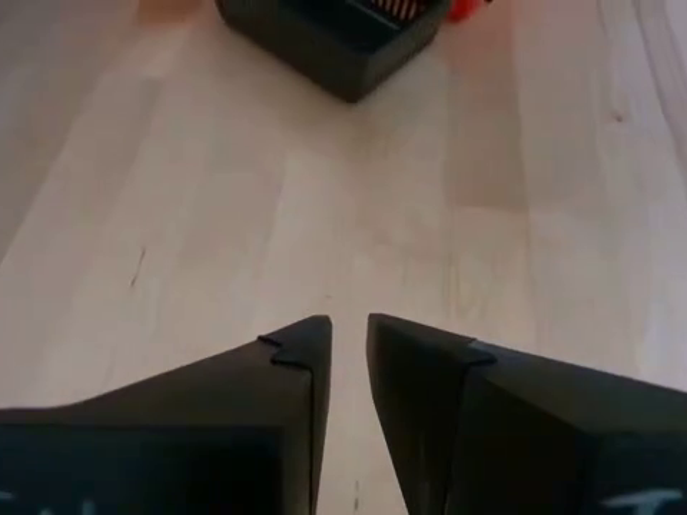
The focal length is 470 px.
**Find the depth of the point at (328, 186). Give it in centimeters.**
28.9 cm from the camera.

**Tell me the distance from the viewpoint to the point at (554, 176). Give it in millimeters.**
About 302 mm.

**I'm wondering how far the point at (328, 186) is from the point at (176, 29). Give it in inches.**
Roughly 7.6 in in a straight line.

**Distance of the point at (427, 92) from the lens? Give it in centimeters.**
That's 33.4 cm.

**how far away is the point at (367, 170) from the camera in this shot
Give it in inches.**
11.7 in from the camera.

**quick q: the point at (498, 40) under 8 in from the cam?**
Nope.

